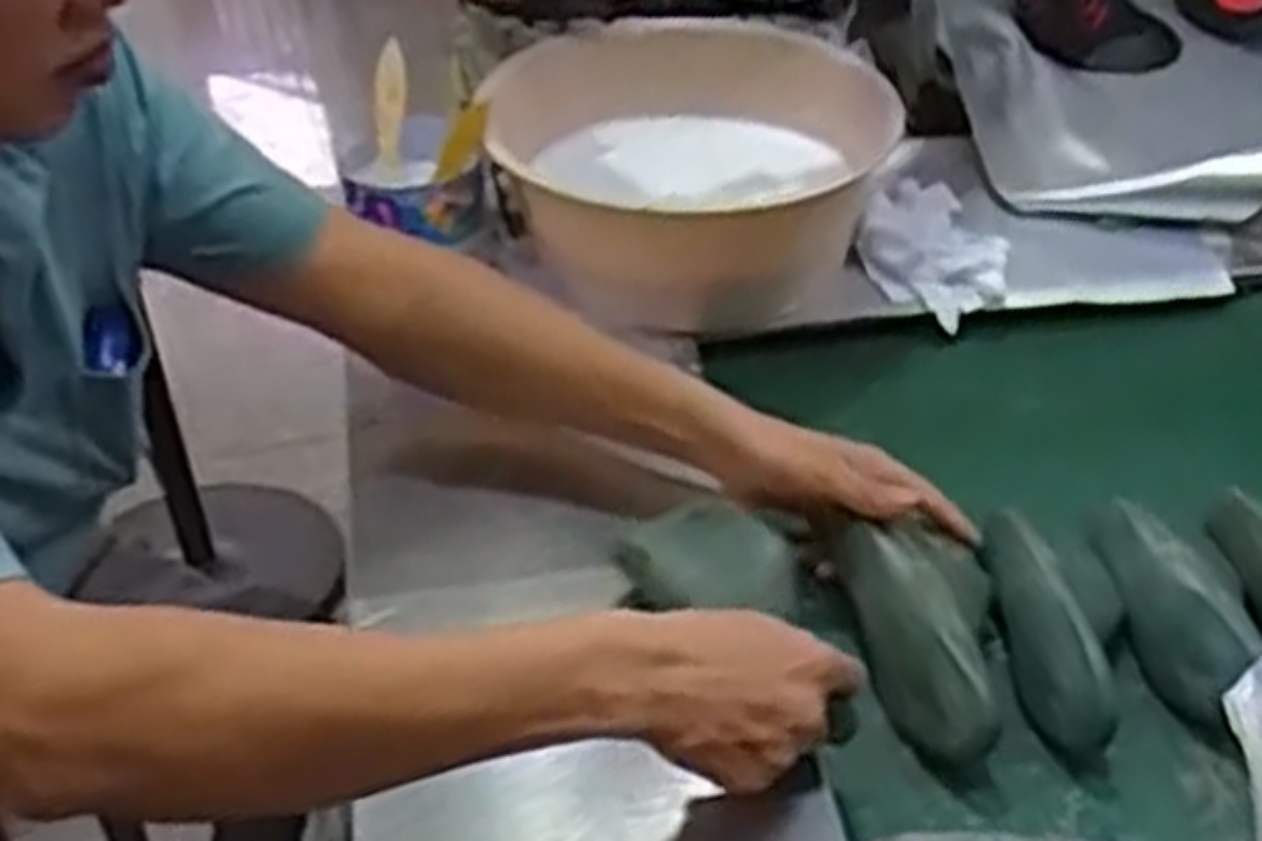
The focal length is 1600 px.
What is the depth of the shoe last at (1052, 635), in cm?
95.4
